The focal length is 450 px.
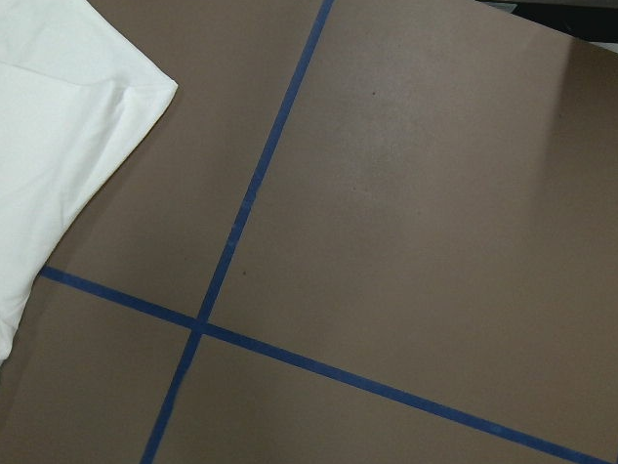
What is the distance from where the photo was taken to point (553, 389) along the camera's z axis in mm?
412

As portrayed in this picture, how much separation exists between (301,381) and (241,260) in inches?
4.72

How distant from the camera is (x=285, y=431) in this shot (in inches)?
15.41

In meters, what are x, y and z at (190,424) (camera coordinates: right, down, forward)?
(-0.101, 0.165, 0.387)

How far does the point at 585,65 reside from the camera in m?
0.464

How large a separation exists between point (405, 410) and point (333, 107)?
0.947 feet

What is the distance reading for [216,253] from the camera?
411 millimetres

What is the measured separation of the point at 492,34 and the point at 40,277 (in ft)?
1.621

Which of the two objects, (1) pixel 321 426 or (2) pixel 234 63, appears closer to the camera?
(1) pixel 321 426

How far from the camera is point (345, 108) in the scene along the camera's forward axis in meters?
0.440

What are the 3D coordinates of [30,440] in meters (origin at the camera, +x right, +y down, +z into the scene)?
(-0.232, 0.174, 0.377)

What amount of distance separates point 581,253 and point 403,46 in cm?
26.7

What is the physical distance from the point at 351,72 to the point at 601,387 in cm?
37.9

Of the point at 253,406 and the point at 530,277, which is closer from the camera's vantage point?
the point at 253,406

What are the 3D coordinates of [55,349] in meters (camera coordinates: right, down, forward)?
(-0.218, 0.101, 0.389)

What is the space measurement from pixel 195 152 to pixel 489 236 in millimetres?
289

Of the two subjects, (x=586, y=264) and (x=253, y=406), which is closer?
(x=253, y=406)

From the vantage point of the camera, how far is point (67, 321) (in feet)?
1.290

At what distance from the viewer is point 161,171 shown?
1.375 ft

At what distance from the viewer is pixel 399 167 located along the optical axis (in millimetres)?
434

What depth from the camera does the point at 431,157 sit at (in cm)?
43.8
